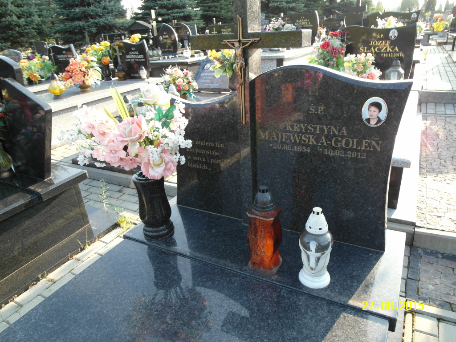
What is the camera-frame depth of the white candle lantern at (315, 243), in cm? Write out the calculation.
Edge pixels: (316, 206), (315, 288)
True span across the view ≈ 29.3 cm
Span in the image = √((316 − 315)² + (288 − 206)²) = 82 px
Focal length ≈ 320 px
Distance = focal length × true span / span in the image = 320 × 29.3 / 82 = 114.3 cm
